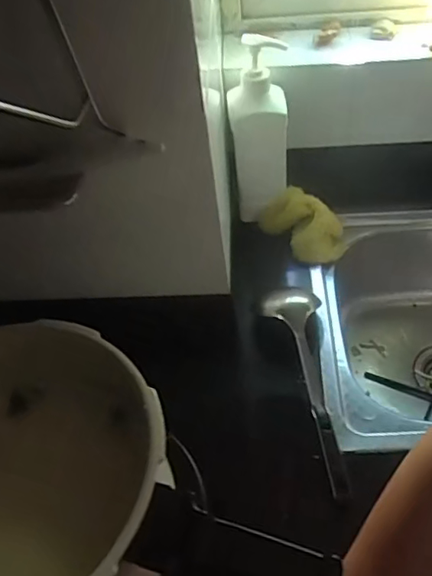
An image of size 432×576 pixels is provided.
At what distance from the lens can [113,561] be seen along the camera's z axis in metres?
0.378

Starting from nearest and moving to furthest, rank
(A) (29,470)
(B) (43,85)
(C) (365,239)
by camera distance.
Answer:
(B) (43,85) → (A) (29,470) → (C) (365,239)

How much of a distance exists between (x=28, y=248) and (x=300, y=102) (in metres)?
0.435

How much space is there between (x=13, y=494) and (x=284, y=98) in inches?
22.75

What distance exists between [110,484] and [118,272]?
24.3 centimetres

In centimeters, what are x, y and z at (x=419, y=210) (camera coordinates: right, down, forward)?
(32.2, -12.3, 86.2)

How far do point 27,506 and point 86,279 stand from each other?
0.855 feet

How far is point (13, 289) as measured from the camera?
2.281ft

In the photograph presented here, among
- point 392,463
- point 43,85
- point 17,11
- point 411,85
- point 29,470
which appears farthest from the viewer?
point 411,85

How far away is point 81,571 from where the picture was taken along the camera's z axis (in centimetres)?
47.2

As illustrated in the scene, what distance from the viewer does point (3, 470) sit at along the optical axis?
513 millimetres

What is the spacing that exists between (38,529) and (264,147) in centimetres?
54.7

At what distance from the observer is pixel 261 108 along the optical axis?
2.387 ft

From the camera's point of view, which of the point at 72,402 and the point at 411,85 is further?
the point at 411,85

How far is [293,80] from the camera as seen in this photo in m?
0.763

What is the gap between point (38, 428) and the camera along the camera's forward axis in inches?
20.84

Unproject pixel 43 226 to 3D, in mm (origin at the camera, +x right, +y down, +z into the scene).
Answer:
(-178, -64, 594)

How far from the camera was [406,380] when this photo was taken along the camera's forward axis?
0.940 m

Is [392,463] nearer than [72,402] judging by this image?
No

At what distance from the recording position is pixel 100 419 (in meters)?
0.530

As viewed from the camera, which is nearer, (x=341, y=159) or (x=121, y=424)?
(x=121, y=424)

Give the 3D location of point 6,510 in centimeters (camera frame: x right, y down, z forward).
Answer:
(-17.9, 19.1, 49.9)

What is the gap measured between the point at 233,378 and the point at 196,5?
539 millimetres
